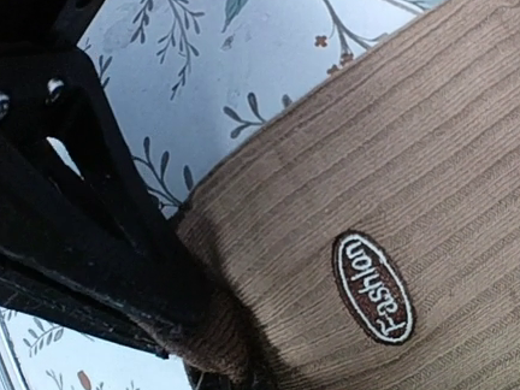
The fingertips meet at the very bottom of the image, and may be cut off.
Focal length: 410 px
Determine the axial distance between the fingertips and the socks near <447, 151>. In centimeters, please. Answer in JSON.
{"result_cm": 1.2}

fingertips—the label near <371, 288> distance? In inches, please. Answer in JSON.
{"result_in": 1.6}

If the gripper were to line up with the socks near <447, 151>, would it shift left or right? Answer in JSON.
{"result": "right"}

